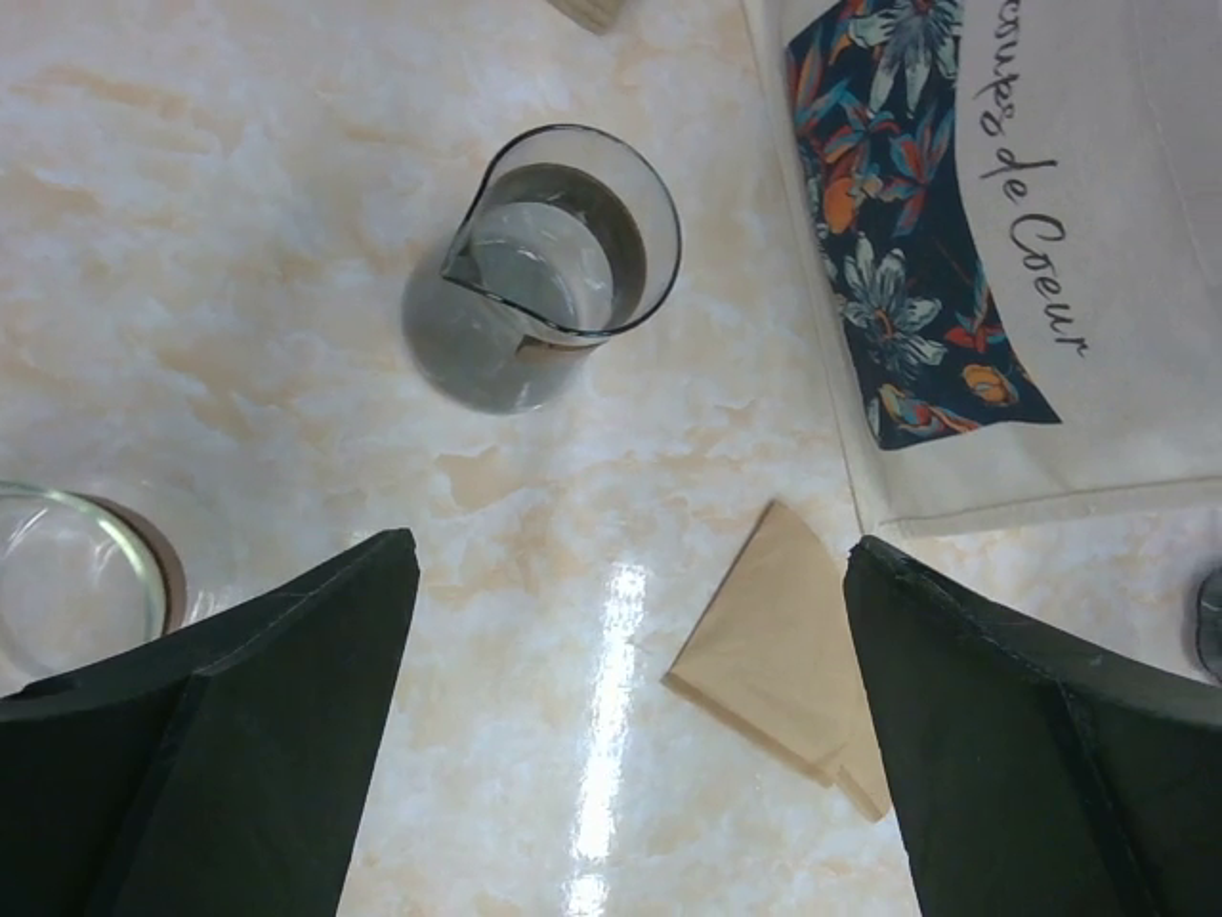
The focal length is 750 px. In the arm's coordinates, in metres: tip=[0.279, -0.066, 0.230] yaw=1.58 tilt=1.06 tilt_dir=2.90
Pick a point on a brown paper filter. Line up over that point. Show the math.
Brown paper filter: pixel (766, 660)
Spot straight below the gripper: (448, 559)
Gap right in the image ~ 0.170 m
Gap up in the image ~ -0.054 m
Image right, in the arm's axes = (cos(yaw), sin(yaw)) = (cos(1.58), sin(1.58)) = (-0.009, 1.000)
Image up, in the arm's axes = (-sin(yaw), cos(yaw)) = (-1.000, -0.009)
Move = gap right * image right + gap up * image up = 0.170 * (-0.009, 1.000) + (-0.054) * (-1.000, -0.009) = (0.052, 0.170) m
Goal = tip + move = (0.279, -0.066) + (0.052, 0.170) = (0.331, 0.104) m
Distance to move = sqrt(0.052**2 + 0.170**2) = 0.178 m
Lined up already (within 0.02 m)? 0.178 >= 0.02, so no
